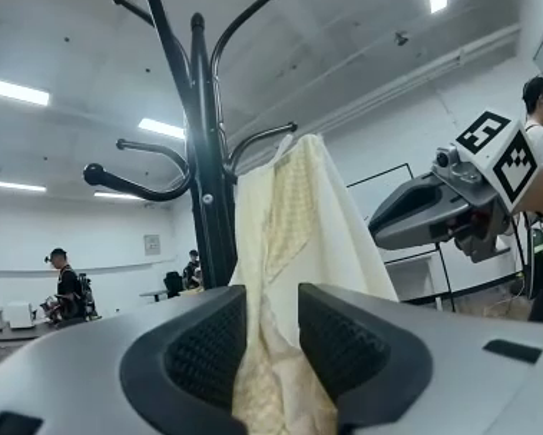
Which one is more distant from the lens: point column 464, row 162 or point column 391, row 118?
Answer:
The farther one is point column 391, row 118.
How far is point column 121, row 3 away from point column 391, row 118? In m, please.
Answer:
They're about 3.38 meters apart.
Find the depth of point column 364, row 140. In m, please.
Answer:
It's roughly 2.95 meters from the lens.
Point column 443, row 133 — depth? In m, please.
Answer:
2.27 meters.
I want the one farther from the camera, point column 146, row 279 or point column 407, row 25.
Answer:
The farther one is point column 146, row 279.
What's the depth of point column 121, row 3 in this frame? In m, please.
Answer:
About 0.20 meters.
